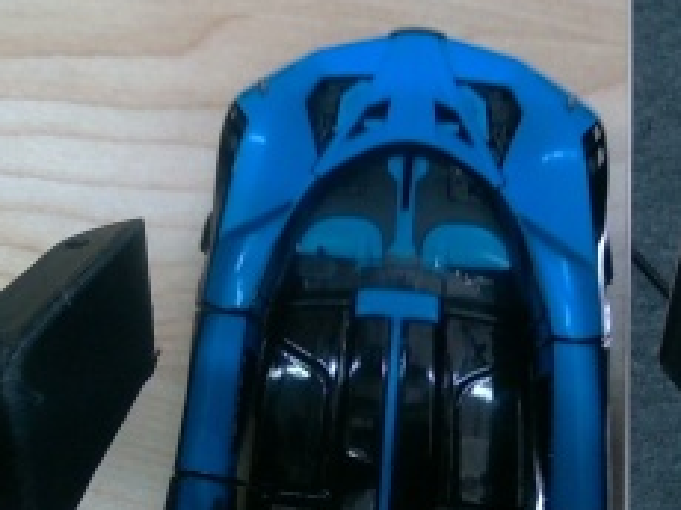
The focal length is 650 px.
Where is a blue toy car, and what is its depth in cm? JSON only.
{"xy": [392, 458], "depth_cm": 7.4}
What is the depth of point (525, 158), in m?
0.086
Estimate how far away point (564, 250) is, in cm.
8.2
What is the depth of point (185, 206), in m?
0.136
